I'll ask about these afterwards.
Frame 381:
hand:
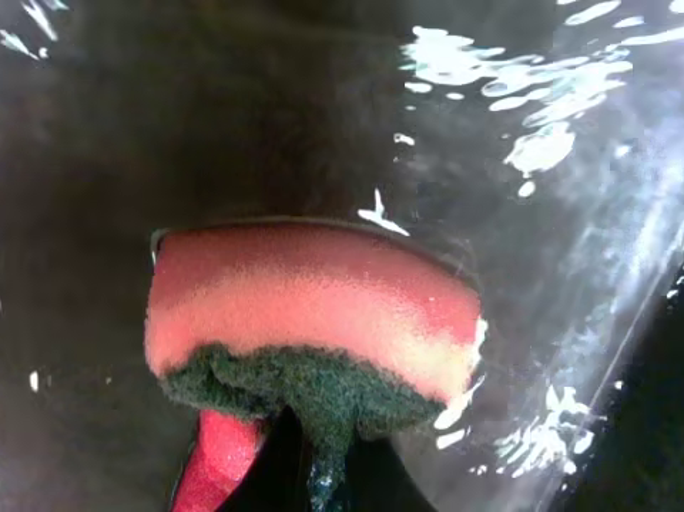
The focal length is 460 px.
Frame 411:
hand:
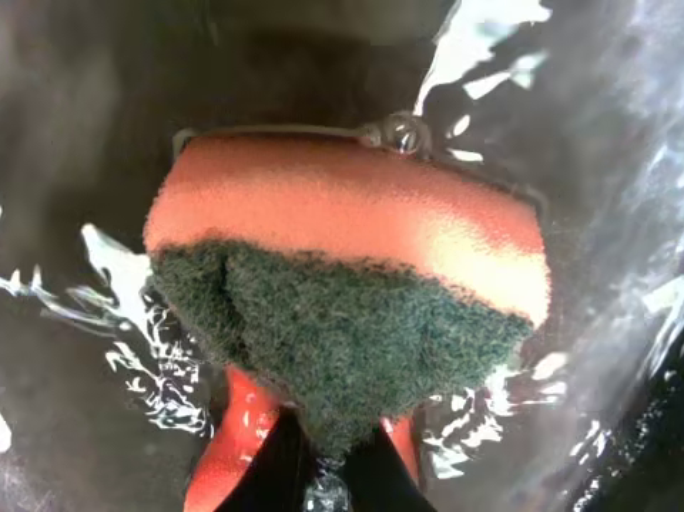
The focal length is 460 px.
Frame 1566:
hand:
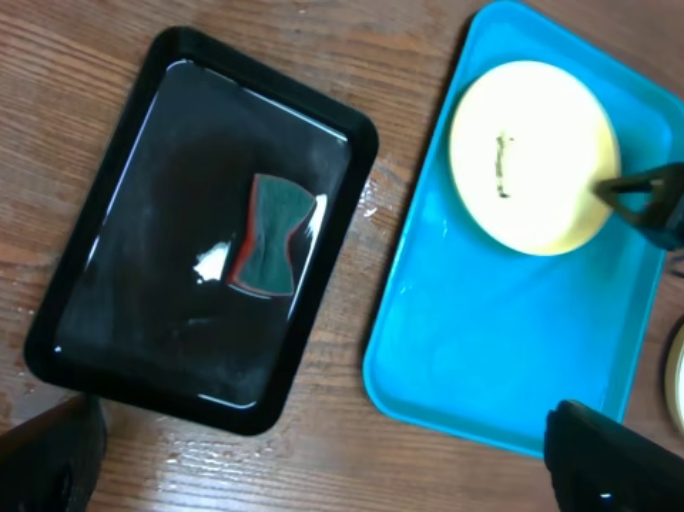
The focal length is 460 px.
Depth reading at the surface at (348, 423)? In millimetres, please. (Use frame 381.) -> 77 millimetres
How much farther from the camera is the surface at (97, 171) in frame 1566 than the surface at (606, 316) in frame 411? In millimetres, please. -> 253 millimetres
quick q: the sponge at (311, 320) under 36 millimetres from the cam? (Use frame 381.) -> No
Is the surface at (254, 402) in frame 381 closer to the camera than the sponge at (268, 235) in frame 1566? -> Yes
